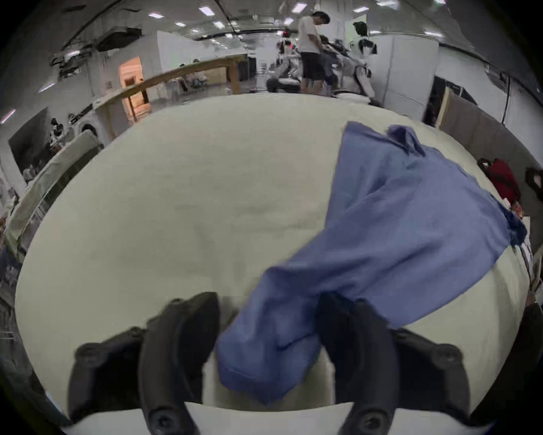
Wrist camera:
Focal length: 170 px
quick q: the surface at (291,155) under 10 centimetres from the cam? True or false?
False
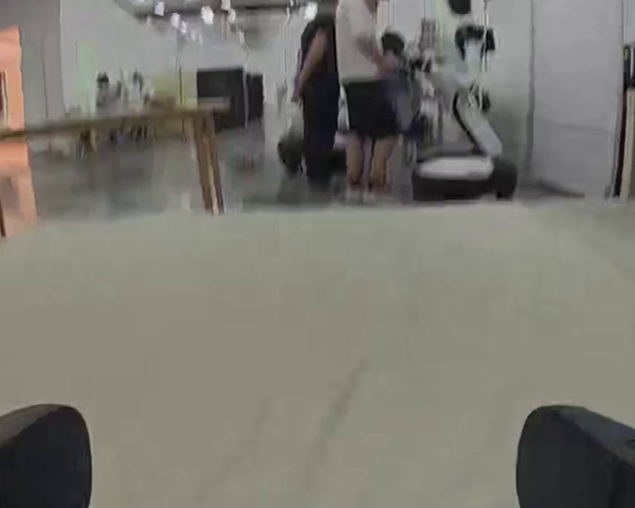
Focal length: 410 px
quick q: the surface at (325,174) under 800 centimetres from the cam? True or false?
True
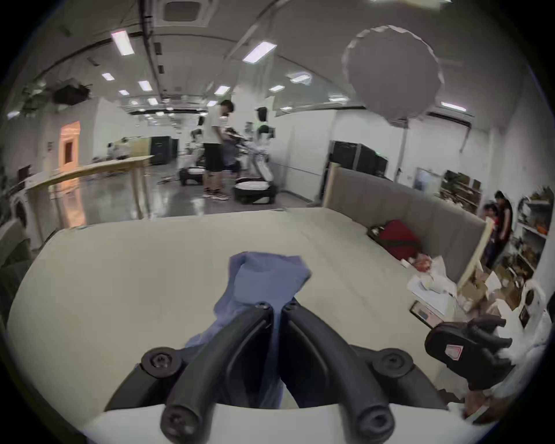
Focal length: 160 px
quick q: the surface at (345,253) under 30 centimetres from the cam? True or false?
False
